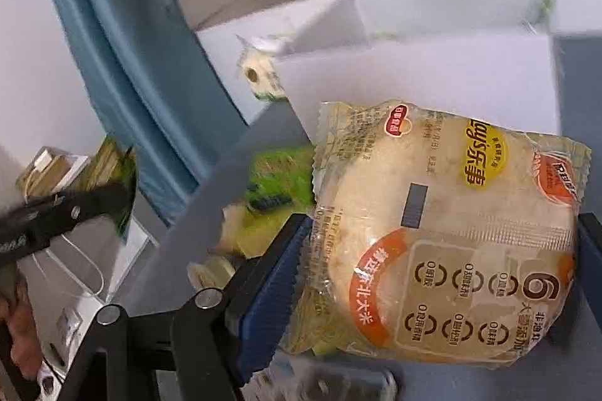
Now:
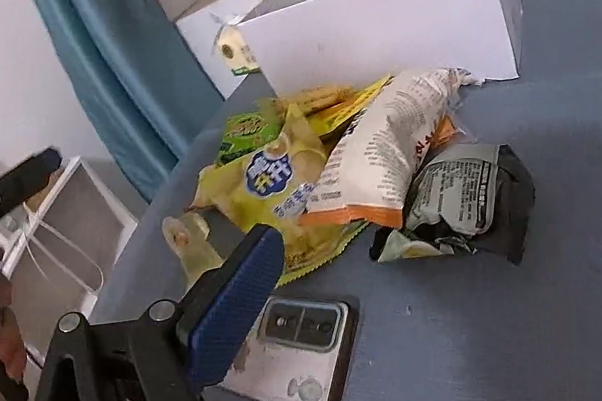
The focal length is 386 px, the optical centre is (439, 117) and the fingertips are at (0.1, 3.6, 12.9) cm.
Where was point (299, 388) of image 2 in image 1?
out of view
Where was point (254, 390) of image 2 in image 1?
out of view
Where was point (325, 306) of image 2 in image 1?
[370, 373]
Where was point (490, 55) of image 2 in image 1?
[532, 113]
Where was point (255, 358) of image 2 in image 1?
out of view
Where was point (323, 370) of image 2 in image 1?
out of view
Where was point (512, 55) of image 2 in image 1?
[556, 116]
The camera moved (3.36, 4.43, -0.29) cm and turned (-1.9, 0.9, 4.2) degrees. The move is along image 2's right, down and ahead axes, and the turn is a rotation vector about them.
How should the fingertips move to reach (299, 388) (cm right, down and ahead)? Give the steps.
Same point in image 1: out of view, so can't triangulate
Estimated depth ≈ 16.7 cm
Right of the camera ≈ -7.9 cm
Down from the camera ≈ 15.2 cm
Offset = (right, down, depth) − fingertips = (-7.9, 15.2, 16.7) − (0.1, 3.6, 12.9) = (-8.0, 11.6, 3.8) cm
If I closed now, would that point be between the fingertips? no
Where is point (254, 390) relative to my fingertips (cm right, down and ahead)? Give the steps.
Same point in image 1: out of view, so can't triangulate
Estimated depth ≈ 16.7 cm
Right of the camera ≈ -11.0 cm
Down from the camera ≈ 16.3 cm
Offset = (right, down, depth) − fingertips = (-11.0, 16.3, 16.7) − (0.1, 3.6, 12.9) = (-11.1, 12.7, 3.8) cm
If I closed now, would that point be between the fingertips? no
